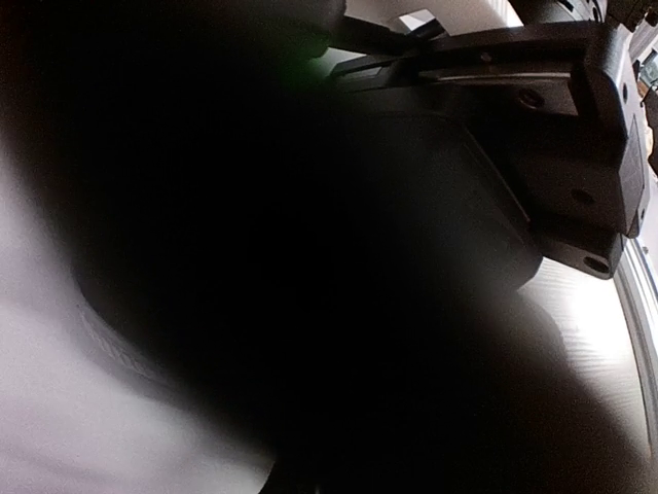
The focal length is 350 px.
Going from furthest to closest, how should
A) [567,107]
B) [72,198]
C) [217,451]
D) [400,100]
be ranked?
[72,198] > [217,451] > [400,100] > [567,107]

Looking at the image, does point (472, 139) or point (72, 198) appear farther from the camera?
point (72, 198)

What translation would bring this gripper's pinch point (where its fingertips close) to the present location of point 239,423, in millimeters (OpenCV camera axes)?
(-33, 24, 38)

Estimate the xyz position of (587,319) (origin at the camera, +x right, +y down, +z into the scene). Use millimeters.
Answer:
(230, 67, 235)

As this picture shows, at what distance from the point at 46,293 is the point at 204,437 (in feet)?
0.32

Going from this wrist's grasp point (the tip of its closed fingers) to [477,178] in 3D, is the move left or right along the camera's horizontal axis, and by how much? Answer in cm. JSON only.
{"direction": "right", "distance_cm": 3.3}

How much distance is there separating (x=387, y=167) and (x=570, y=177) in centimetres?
4.1

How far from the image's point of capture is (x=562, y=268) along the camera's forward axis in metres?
0.26

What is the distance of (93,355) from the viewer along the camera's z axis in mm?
124

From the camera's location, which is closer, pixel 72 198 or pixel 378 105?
pixel 378 105

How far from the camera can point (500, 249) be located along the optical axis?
8.7 cm

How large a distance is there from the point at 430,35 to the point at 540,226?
0.190ft

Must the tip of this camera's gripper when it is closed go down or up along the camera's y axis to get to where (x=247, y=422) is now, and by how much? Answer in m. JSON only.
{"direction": "down", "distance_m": 0.023}

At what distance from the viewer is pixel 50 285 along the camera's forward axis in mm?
131

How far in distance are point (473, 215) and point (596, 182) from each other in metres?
0.03

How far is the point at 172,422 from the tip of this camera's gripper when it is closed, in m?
0.07

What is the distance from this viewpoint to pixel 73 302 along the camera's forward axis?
5.20 inches

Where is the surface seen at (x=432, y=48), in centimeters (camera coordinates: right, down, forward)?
(2.7, -4.5, 7.1)

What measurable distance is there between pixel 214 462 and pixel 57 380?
76 mm

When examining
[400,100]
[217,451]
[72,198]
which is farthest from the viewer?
[72,198]

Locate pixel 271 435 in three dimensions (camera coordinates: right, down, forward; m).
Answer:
(-0.020, 0.082, 0.132)

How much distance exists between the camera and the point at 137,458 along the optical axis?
0.11 m

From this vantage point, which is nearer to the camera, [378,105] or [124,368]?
[378,105]

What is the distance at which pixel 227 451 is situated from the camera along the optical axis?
123mm

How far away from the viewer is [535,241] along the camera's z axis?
0.285ft

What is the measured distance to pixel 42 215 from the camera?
14.5cm

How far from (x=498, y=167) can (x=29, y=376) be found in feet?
0.61
